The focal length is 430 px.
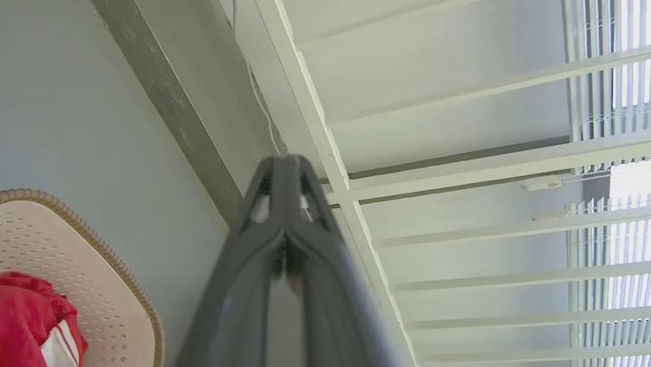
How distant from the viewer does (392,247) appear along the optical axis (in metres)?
1.15

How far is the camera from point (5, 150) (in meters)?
0.46

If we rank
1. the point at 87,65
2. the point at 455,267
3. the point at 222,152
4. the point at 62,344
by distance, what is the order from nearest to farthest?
the point at 62,344 → the point at 87,65 → the point at 222,152 → the point at 455,267

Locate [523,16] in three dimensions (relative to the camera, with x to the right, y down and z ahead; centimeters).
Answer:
(38.8, -33.1, 86.1)

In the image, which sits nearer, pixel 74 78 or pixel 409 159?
pixel 74 78

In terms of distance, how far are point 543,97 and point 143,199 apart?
84.8 cm

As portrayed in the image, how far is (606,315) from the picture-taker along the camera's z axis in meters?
1.22

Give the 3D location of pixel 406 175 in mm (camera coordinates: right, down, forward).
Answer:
(183, -20, 1005)

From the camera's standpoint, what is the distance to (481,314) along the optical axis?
1318 mm

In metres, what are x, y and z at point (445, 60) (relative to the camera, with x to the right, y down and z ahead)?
(0.267, -0.277, 0.969)

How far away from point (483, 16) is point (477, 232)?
50.8cm

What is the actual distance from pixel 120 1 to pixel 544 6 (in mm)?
781

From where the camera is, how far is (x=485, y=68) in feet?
3.13

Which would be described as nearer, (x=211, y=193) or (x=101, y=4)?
(x=101, y=4)

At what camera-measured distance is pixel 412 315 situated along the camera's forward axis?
136.1cm

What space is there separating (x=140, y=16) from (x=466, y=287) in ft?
3.47

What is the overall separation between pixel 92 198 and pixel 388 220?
2.954 feet

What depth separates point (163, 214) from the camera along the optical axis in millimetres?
737

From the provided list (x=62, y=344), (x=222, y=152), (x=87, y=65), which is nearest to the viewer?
(x=62, y=344)

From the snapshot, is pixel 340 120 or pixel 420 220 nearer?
pixel 340 120

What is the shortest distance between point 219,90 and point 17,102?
1.397 feet

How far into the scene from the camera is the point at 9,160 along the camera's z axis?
467 millimetres

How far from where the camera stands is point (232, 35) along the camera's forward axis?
982 mm
